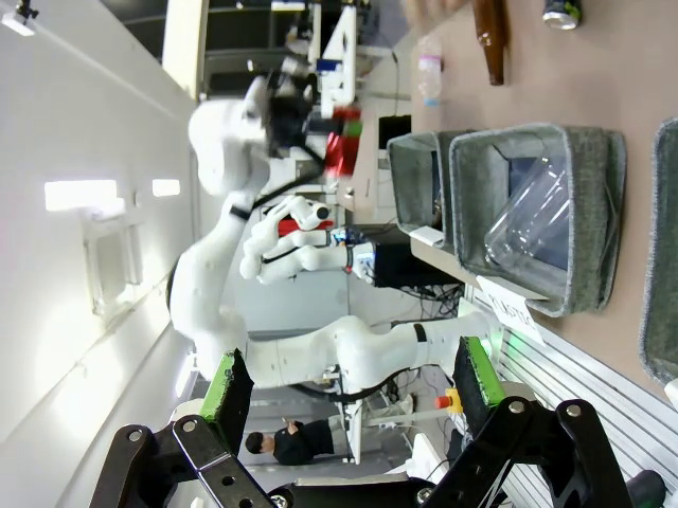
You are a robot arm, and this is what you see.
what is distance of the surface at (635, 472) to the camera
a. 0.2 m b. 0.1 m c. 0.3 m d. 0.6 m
c
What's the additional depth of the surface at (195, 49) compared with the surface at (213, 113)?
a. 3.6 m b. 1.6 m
a
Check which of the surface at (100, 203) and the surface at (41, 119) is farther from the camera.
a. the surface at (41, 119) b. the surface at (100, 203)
b
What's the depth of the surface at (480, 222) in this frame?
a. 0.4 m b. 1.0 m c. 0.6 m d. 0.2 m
c
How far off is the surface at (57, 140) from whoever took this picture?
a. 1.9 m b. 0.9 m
a
